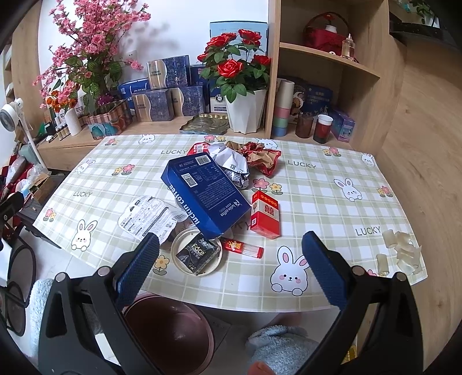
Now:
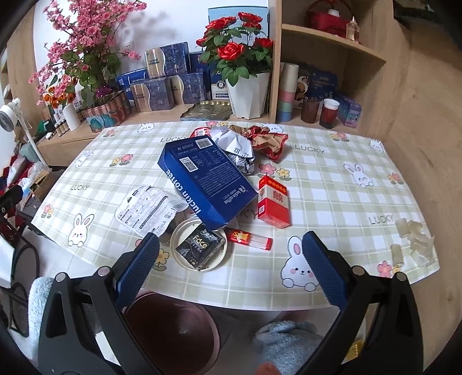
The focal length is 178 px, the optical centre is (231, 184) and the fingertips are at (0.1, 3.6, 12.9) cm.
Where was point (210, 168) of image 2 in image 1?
[209, 183]
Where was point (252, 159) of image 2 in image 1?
[247, 175]
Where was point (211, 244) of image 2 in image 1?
[208, 252]
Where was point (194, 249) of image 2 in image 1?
[193, 256]
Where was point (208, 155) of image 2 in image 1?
[207, 171]
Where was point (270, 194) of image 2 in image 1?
[262, 207]
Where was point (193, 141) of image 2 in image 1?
[193, 158]
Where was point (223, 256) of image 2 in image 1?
[219, 262]
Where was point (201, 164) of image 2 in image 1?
[200, 180]
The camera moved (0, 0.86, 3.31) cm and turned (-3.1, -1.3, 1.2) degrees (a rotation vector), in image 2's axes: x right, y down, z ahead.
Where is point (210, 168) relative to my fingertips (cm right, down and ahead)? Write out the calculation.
Same point in image 1: (209, 183)
Lens distortion: small
With the camera's turn undone = (209, 183) rotated by (3.1, 1.3, -1.2) degrees = (213, 174)
Parallax in y = 174 - 168 = 6 px, too small to triangulate
Depth by eye ≈ 28.8 cm
Right of the camera = (x - centre x) × depth / focal length = (210 - 231) × 28.8 / 178 = -3.4 cm
Down from the camera = (y - centre y) × depth / focal length = (168 - 184) × 28.8 / 178 = -2.6 cm
Offset = (right, down, depth) - fingertips = (-3.4, -2.6, 28.8) - (0.1, 3.6, 12.9) = (-3.5, -6.2, 15.9) cm
Between the fingers? no
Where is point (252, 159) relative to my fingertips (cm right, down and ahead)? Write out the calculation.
Same point in image 1: (247, 175)
Lens distortion: small
With the camera's turn undone = (247, 175) rotated by (3.1, 1.3, -1.2) degrees = (251, 165)
Parallax in y = 165 - 159 = 6 px, too small to triangulate
Depth by eye ≈ 37.3 cm
Right of the camera ≈ 4.4 cm
Down from the camera ≈ -5.4 cm
Offset = (right, down, depth) - fingertips = (4.4, -5.4, 37.3) - (0.1, 3.6, 12.9) = (4.3, -9.0, 24.4) cm
Between the fingers? no
